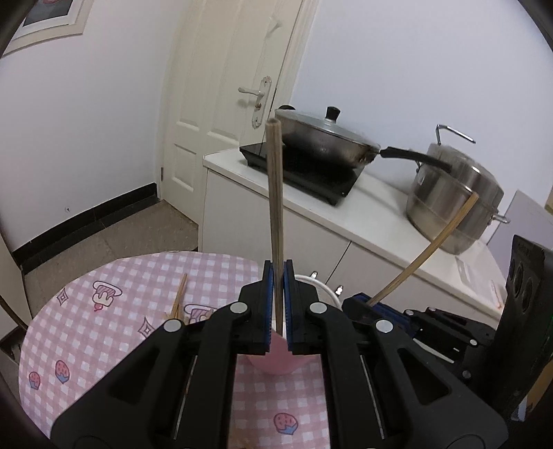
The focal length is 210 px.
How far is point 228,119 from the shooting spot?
101.9cm

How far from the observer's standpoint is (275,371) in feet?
0.636

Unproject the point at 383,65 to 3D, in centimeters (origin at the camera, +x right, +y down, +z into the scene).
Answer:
(40.0, -55.9, 59.6)

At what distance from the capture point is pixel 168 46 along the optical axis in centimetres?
99.1

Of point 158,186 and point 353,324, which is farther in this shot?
point 158,186

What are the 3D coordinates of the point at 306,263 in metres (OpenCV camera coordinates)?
(0.064, 0.112, 0.470)

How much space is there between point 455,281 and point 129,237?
1.587 metres

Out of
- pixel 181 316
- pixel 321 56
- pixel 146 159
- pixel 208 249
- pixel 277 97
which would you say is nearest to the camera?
pixel 181 316

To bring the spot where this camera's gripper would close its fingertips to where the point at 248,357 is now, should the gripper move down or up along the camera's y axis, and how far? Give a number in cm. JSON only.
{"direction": "down", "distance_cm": 14.0}

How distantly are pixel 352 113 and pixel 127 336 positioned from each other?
0.909 meters

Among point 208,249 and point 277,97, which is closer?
point 208,249

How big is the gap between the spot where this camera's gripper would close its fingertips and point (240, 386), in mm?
175

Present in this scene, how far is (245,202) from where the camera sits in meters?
0.492

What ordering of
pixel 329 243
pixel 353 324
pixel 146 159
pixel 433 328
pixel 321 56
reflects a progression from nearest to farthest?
pixel 353 324
pixel 433 328
pixel 329 243
pixel 321 56
pixel 146 159

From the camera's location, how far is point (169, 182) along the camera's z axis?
4.800ft

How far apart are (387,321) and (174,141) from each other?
152.0 cm

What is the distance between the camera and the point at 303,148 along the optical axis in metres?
0.511

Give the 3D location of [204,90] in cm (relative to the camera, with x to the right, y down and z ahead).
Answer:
(-42.1, -69.7, 101.9)

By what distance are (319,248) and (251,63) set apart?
90.5 centimetres

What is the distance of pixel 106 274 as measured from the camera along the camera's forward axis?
0.238m

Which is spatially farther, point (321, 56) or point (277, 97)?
point (277, 97)

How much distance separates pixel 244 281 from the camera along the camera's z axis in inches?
12.48

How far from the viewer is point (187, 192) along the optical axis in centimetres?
139.0

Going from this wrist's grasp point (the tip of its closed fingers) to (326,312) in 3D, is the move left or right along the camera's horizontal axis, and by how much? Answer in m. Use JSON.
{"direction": "right", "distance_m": 0.019}

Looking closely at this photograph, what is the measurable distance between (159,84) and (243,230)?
1.352 m

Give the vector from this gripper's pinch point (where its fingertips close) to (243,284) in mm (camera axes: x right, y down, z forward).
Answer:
(-53, 74, 181)

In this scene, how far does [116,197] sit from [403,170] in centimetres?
177.1
